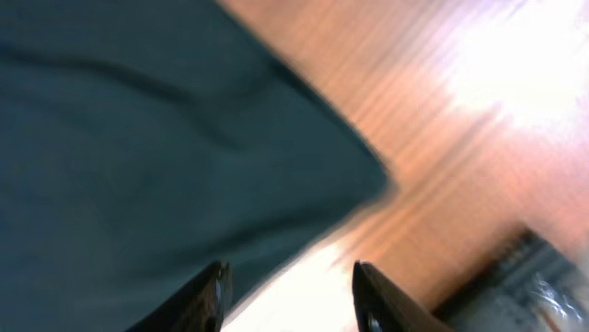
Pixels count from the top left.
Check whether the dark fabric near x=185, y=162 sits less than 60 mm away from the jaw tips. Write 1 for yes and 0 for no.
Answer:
0
